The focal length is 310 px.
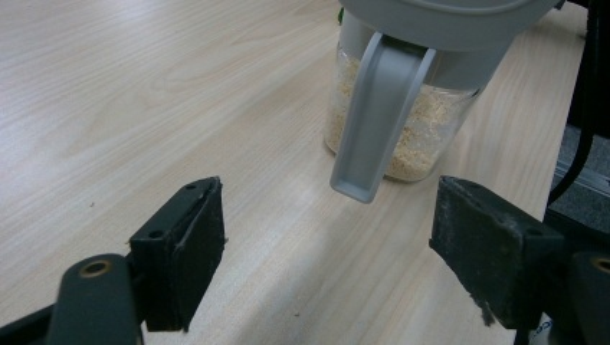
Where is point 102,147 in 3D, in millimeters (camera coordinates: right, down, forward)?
(-117, -14, 180)

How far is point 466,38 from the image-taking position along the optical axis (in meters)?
0.100

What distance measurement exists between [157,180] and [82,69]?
5.08 inches

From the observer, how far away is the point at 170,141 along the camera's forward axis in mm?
188

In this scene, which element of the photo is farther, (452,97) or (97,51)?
(97,51)

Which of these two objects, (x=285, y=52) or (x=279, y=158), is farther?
(x=285, y=52)

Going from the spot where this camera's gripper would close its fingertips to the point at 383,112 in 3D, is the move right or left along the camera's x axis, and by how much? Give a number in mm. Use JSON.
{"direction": "right", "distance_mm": 20}

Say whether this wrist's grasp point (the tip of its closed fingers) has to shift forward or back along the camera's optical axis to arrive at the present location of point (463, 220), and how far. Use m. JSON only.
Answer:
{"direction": "back", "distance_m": 0.028}

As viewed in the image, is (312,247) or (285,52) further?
(285,52)

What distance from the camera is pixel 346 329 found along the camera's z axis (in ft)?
0.424

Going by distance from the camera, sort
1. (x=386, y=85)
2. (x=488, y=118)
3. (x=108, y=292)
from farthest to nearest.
(x=488, y=118)
(x=386, y=85)
(x=108, y=292)

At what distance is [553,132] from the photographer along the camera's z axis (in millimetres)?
227

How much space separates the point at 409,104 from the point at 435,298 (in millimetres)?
90

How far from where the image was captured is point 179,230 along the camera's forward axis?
0.069 metres

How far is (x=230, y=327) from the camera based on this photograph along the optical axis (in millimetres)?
126

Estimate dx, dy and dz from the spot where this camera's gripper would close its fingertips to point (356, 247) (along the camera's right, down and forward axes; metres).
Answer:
(0.015, 0.031, 0.041)

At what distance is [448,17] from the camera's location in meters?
0.097

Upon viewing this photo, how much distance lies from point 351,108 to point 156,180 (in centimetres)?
11.4

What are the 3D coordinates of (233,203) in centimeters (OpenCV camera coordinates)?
(-3.7, 1.7, 16.5)

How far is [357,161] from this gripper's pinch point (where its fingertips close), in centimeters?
2.9

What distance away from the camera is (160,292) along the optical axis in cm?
6.6

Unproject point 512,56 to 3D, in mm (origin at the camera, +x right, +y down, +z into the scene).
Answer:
(201, -111, 296)

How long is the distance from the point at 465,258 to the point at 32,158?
21.4 cm

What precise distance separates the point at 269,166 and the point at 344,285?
0.079 metres

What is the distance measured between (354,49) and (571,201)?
126.5 centimetres

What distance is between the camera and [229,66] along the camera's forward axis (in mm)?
246

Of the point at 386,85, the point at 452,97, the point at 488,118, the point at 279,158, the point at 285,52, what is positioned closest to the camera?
the point at 386,85
